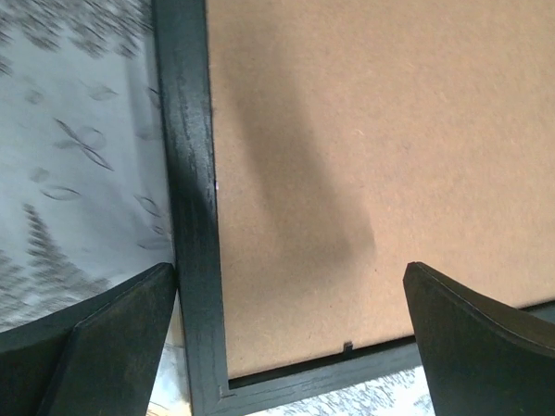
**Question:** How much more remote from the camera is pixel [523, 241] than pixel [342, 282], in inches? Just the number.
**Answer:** 1.1

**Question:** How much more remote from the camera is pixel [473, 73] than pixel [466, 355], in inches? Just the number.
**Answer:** 3.0

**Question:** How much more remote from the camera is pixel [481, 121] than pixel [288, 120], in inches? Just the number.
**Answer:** 1.1

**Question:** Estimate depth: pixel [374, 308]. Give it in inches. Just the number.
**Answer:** 7.3

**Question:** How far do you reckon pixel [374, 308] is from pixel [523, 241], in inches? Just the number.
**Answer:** 3.6

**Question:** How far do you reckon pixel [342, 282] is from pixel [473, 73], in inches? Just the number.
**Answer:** 4.3

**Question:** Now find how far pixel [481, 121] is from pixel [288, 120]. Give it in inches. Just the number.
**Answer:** 3.7

